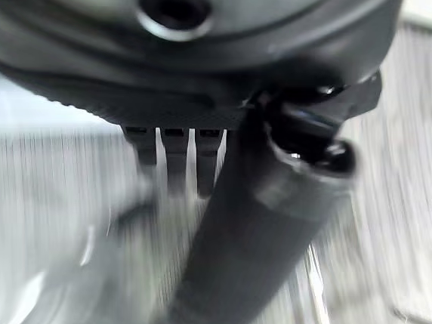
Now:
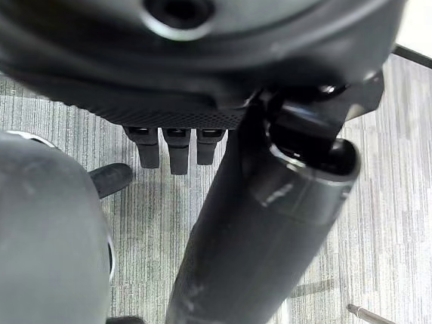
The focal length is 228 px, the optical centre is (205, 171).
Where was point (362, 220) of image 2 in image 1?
[399, 220]
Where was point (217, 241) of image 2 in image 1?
on the gripper
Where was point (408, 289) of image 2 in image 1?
out of view
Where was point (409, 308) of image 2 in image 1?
out of view
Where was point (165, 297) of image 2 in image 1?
hidden
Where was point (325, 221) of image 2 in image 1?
on the gripper
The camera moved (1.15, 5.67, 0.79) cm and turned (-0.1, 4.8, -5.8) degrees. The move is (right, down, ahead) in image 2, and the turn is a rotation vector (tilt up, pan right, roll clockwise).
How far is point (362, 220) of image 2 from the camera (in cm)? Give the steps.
In image 1: (399, 220)
Lens distortion: small
Corrected for the turn = (399, 220) rotated by (0.1, -4.8, 5.8) degrees = (363, 234)
Parallax in y = 234 − 220 = 14 px
Pixels from centre = 234 − 171 = 63 px
Depth = (focal length × move down − pixels from centre × move ahead) ÷ parallax = (228 × 5.67 − 63 × 0.79) ÷ 14 = (1292.76 − 49.77) ÷ 14 = 1242.99 ÷ 14 = 88.8 cm
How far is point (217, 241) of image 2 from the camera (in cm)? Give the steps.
In image 1: it moves with the camera, so can't triangulate
Depth by eye ≈ 7.2 cm
